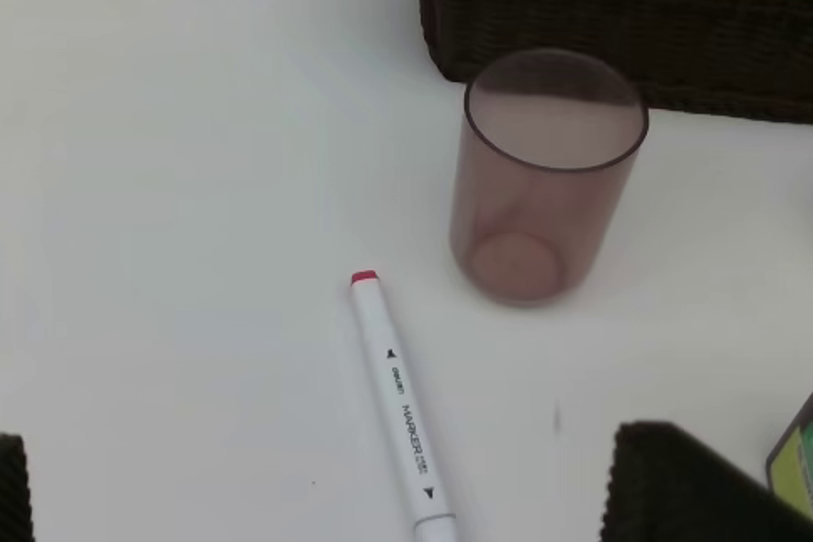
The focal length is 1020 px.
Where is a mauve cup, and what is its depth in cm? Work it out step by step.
Pixel: (555, 126)
Edge pixels: (482, 291), (580, 54)
Span in the image = √((580 − 482)² + (291 − 54)²) = 256 px
Real span ≈ 10.0 cm
Distance = focal length × real span / span in the image = 1020 × 10.0 / 256 = 39.8 cm
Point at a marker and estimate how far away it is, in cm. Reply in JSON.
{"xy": [433, 515], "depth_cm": 33.8}
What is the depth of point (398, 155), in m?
0.462
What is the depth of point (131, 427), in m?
0.376
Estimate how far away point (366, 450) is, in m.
0.368
